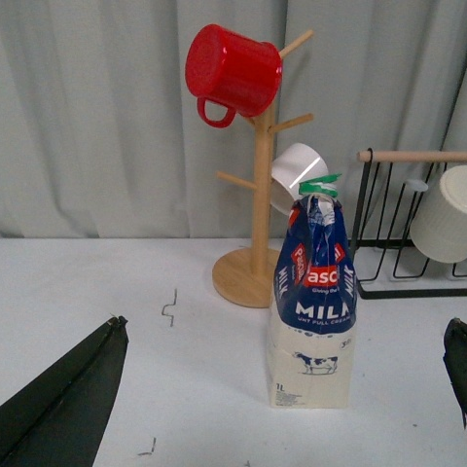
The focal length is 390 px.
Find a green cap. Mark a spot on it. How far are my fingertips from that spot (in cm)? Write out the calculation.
Where the fingertips would meet: at (277, 321), depth ~ 10.2 cm
Green cap: at (324, 185), depth ~ 29.6 cm
Ahead = object depth - fingertip depth = 29.6 - 10.2 = 19.4 cm
Right of the fingertips ~ 5.3 cm
Down from the fingertips ~ -6.3 cm
Distance = sqrt(ahead**2 + right**2 + down**2) = sqrt(19.4**2 + 5.3**2 + (-6.3)**2) = 21.1 cm
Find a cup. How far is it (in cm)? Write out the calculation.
Location: (233, 72)
Opposite edges: (185, 65), (274, 96)
Size in the image = sqrt((274 - 185)**2 + (96 - 65)**2) = 94 px
Real size ~ 9.0 cm
Distance from the camera = focal length * real size / size in the image = 390 * 9.0 / 94 = 37.3 cm
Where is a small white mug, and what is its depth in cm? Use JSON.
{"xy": [300, 164], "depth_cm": 47.4}
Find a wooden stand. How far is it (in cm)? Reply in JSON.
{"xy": [244, 271], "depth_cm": 53.1}
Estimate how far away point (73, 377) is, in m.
0.075
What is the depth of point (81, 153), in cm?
51.5
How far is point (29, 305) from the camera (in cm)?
48.7
